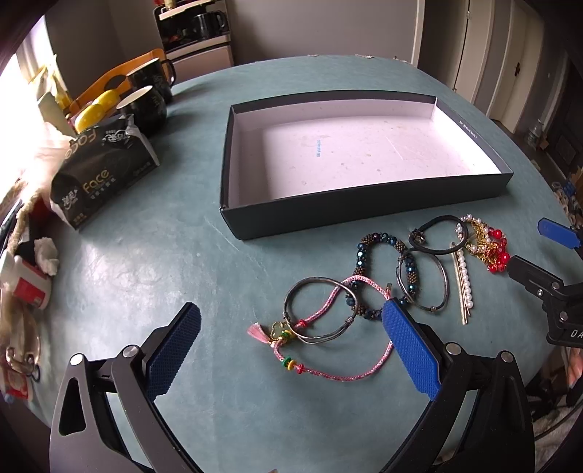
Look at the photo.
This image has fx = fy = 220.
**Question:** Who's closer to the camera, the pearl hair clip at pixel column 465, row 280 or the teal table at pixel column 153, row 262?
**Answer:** pearl hair clip

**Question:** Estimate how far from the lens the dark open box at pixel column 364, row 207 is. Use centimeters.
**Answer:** 16.1

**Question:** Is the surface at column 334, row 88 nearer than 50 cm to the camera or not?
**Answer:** Yes.

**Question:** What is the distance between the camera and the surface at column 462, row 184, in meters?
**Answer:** 0.150

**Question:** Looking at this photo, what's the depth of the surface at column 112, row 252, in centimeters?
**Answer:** 18.0

